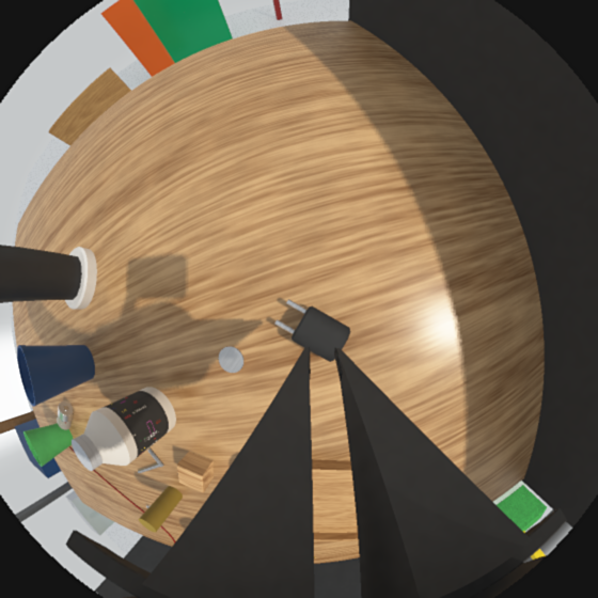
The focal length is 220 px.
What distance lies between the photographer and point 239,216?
19.5 centimetres

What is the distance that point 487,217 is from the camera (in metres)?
0.173

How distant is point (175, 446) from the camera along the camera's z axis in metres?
0.198

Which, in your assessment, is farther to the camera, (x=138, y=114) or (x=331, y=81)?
(x=138, y=114)

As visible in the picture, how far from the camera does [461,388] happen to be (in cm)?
17.3

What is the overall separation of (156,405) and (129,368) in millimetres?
68

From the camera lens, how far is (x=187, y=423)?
196mm

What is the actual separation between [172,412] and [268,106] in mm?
374

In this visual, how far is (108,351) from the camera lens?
20.8 centimetres

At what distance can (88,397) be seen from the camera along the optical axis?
0.702 feet

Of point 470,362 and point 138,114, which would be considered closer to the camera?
point 470,362

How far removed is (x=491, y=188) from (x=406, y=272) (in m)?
0.176

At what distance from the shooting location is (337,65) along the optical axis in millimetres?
192

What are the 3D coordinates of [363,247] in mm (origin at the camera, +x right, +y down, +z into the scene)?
(57, -45, 185)

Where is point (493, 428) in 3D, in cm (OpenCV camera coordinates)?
(24.2, 16.1, 16.5)

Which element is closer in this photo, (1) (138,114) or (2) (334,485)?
(2) (334,485)

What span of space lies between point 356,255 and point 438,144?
183 millimetres
